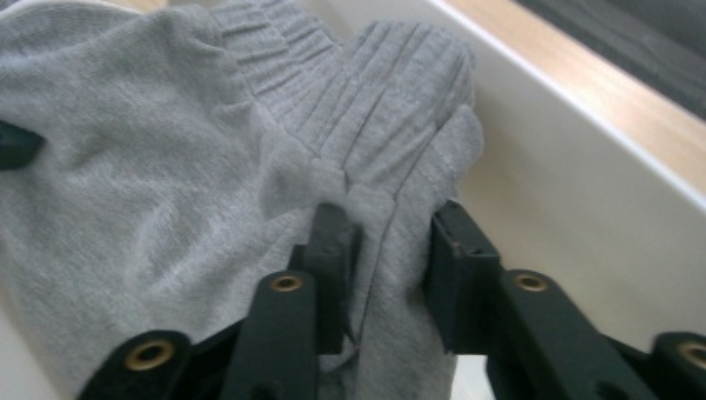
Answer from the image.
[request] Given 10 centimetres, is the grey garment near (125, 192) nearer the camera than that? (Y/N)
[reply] N.
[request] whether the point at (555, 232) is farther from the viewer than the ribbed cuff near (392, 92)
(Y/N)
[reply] Y.
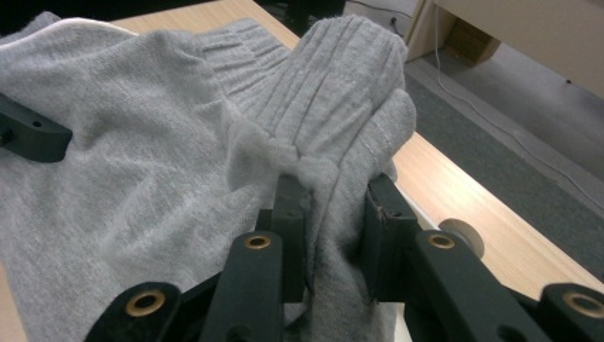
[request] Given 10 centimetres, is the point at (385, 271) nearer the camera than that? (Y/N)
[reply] Y.
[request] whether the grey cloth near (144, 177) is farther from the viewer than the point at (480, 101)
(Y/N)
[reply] N.
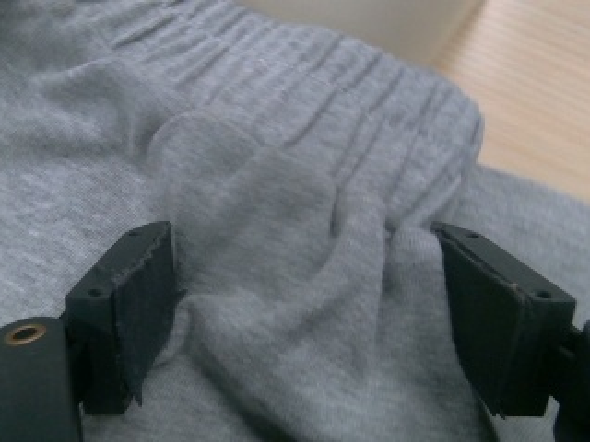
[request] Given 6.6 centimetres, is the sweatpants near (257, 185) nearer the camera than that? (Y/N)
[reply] N.
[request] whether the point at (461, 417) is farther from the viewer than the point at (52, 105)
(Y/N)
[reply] N.
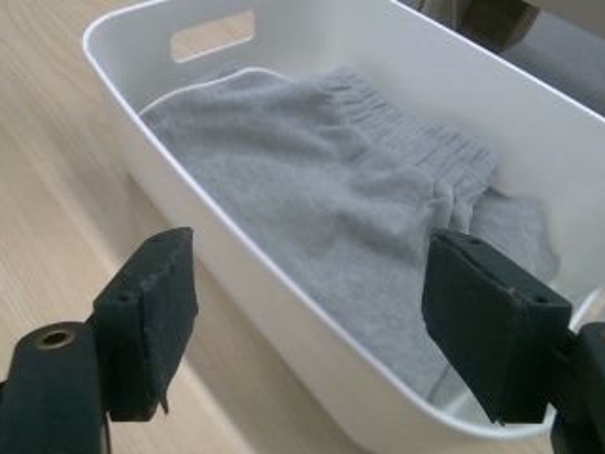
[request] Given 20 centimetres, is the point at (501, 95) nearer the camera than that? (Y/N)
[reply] N.
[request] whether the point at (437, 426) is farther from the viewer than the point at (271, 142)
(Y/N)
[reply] N.
